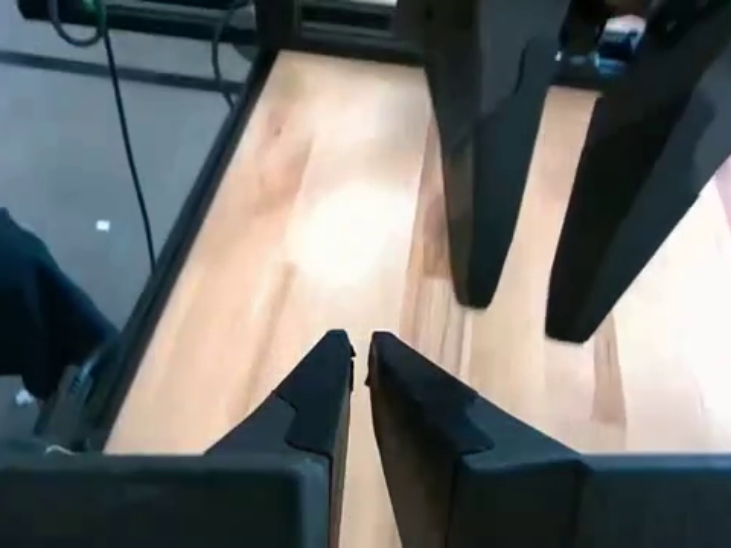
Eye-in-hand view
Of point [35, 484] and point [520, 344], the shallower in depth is point [35, 484].
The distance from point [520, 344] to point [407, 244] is 3.6 inches.
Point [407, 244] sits 12.8 inches from the camera.
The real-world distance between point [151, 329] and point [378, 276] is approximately 5.4 inches.
